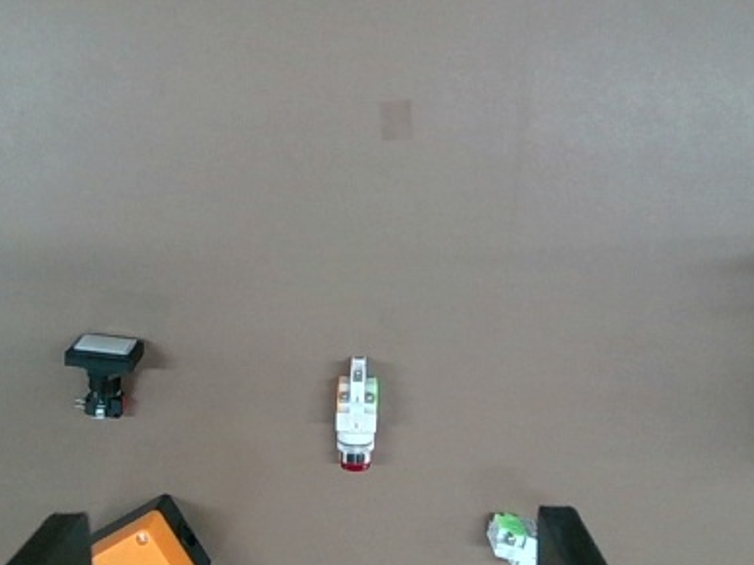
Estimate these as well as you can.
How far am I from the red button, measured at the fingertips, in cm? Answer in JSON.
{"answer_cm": 40.0}
